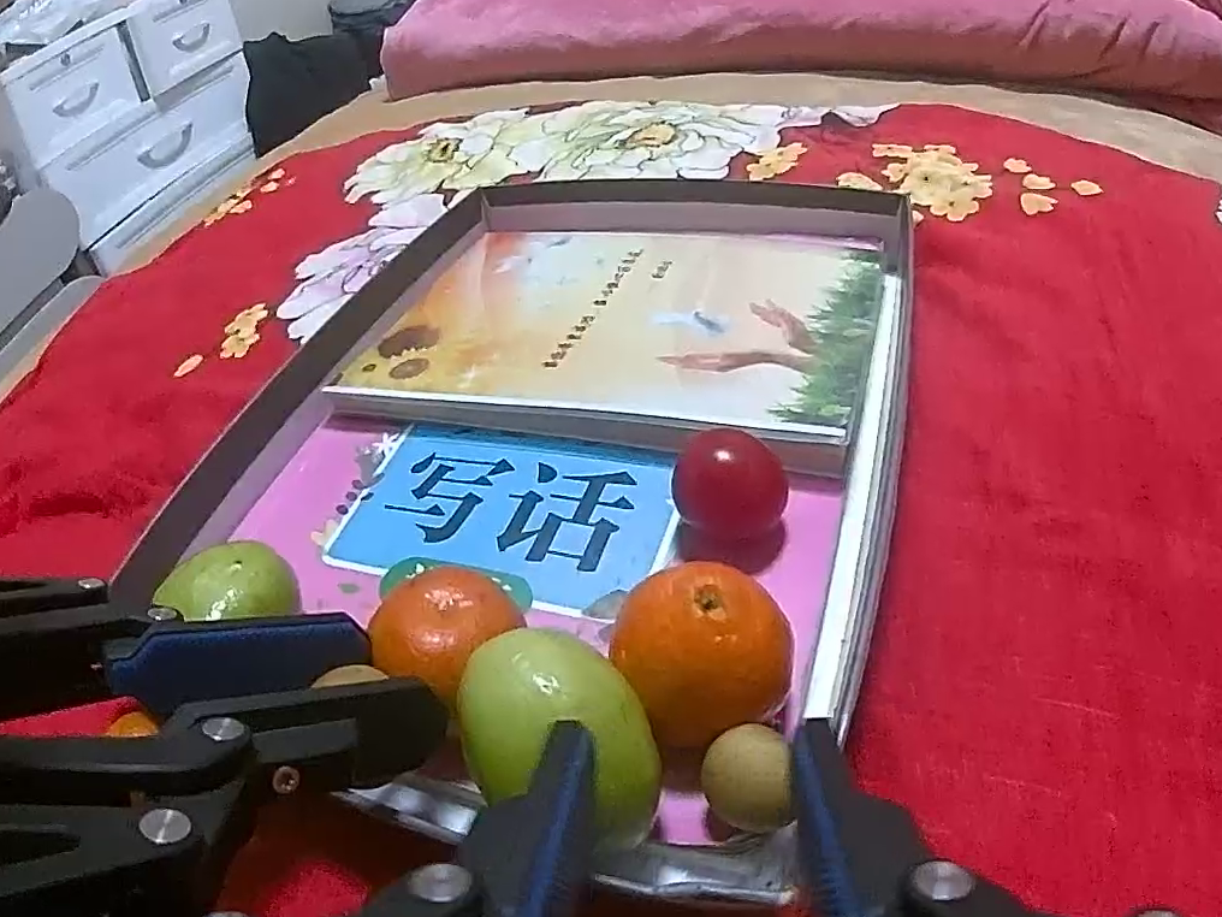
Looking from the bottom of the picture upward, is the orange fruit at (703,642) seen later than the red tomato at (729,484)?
no
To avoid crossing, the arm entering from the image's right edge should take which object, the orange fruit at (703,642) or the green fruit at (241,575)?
the orange fruit
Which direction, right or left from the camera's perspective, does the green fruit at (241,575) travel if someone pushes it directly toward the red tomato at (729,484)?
right
